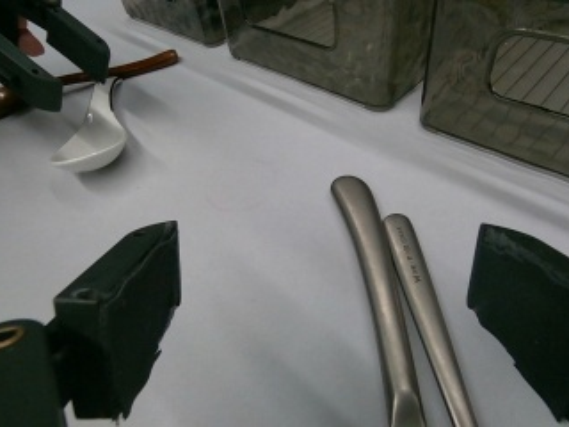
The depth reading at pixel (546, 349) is 72 mm.
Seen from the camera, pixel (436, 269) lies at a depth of 155 mm.
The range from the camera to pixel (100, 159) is 215 mm.
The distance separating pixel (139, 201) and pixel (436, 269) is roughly 153 mm.
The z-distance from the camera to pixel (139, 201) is 210 mm.
